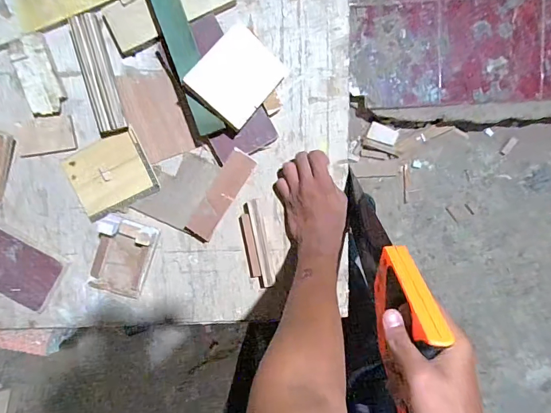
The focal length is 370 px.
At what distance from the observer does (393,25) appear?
1.10 meters

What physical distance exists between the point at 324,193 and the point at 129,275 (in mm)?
317

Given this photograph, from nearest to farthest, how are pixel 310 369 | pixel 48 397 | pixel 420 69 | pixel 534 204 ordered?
pixel 310 369, pixel 420 69, pixel 534 204, pixel 48 397

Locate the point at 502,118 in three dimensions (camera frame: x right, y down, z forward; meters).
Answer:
(0.707, -0.273, 1.145)

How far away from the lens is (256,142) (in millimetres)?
531

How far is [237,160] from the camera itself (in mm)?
520

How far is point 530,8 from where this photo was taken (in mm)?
1086

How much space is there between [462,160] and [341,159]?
2.875ft

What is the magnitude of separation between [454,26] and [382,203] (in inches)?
22.94

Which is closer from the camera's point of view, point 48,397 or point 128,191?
point 128,191

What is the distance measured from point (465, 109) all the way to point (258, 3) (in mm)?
853

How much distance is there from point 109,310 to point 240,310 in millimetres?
209

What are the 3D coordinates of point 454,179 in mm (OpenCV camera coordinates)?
(612, -94, 1256)

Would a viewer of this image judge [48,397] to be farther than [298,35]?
Yes

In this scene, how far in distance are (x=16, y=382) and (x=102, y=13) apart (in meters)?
1.49

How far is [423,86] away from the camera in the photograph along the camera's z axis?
1113 millimetres

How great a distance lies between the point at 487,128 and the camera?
1208 mm

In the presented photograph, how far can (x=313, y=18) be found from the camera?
52.8cm

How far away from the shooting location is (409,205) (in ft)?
4.17

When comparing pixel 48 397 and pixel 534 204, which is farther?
pixel 48 397

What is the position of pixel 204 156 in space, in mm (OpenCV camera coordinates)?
(-105, -75, 546)

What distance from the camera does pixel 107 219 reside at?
20.80 inches

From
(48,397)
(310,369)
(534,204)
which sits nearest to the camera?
(310,369)
